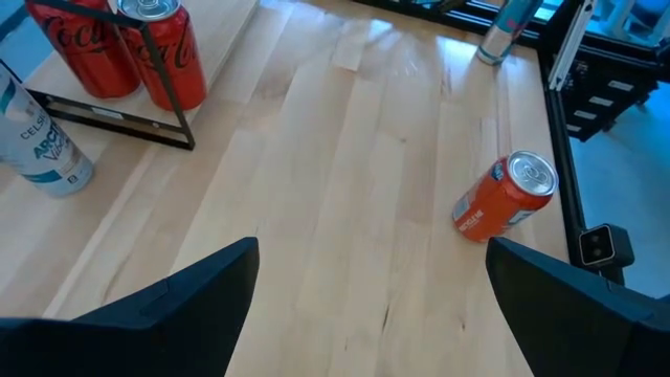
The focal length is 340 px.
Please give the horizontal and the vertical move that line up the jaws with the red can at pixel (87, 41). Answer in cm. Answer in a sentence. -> Lining the jaws up with the red can at pixel (87, 41) requires a translation of 25.7 centimeters to the left and 8.2 centimeters up.
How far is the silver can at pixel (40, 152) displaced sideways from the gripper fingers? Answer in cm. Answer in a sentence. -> For the fingers to line up with the silver can at pixel (40, 152), the hand should shift 29.6 centimeters to the left.
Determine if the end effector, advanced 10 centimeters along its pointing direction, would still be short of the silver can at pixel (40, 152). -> Yes.
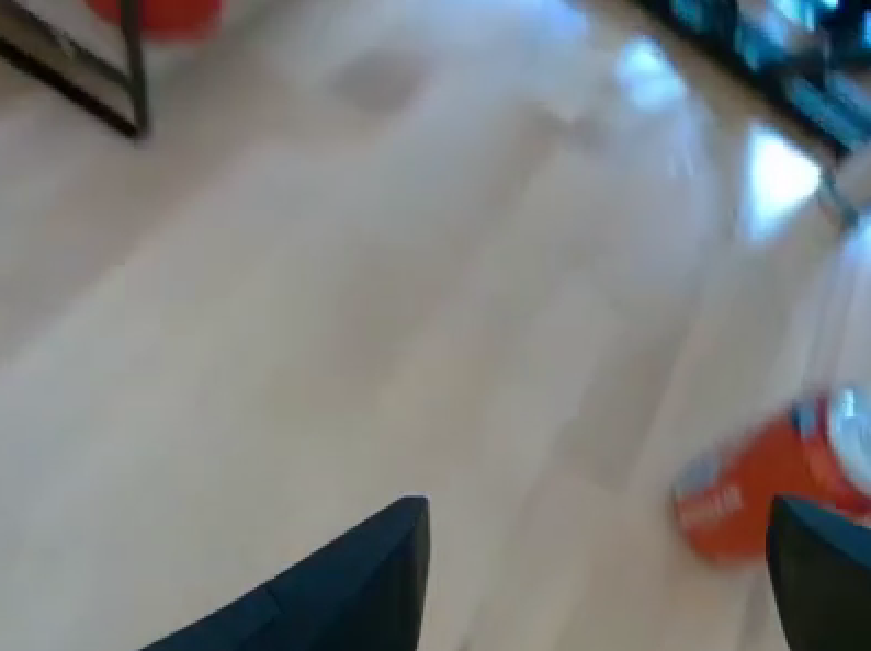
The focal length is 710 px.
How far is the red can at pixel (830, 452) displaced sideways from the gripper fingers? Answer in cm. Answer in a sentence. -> For the fingers to line up with the red can at pixel (830, 452), the hand should shift 12.3 centimeters to the right.
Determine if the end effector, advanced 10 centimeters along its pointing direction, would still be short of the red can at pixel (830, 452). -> Yes.
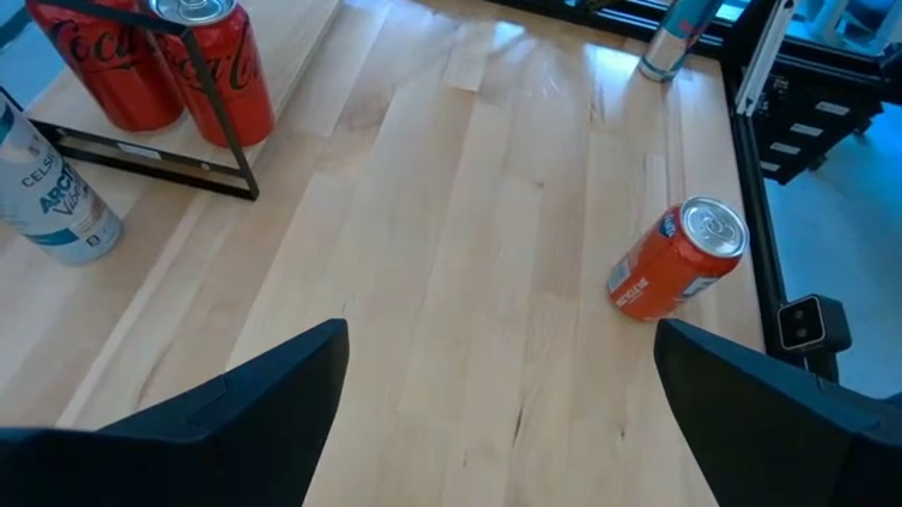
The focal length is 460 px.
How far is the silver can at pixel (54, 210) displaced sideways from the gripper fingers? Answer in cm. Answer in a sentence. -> For the fingers to line up with the silver can at pixel (54, 210), the hand should shift 30.0 centimeters to the left.
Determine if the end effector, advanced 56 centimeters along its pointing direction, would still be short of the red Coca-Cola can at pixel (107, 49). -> No.
